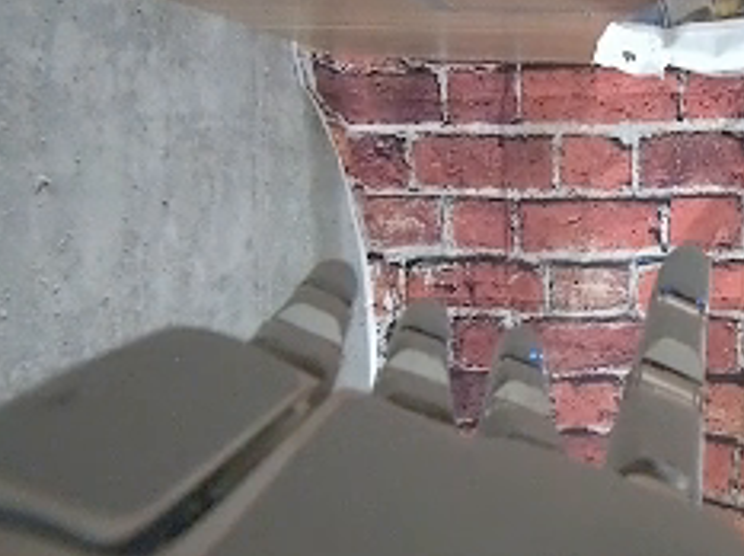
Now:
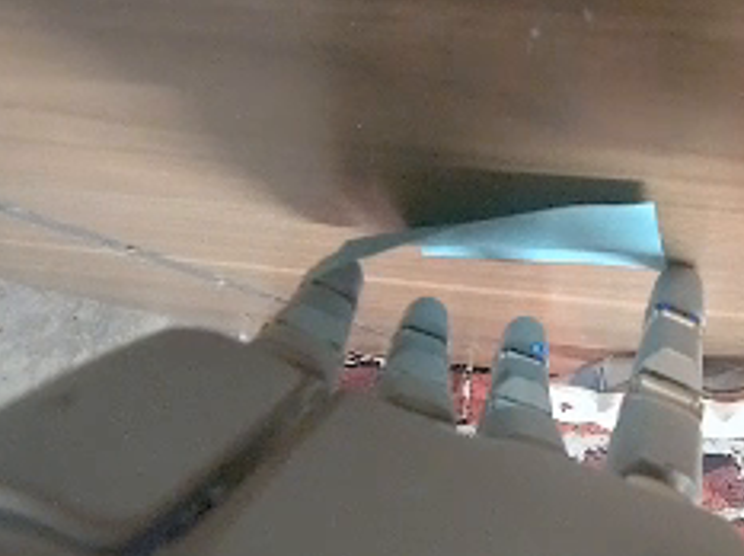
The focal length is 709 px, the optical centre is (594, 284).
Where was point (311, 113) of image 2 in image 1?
out of view
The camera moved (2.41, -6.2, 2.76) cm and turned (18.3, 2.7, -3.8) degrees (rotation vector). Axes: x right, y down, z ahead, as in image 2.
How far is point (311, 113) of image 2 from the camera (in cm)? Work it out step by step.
Match in image 1: out of view, so can't triangulate
Depth: about 12.1 cm
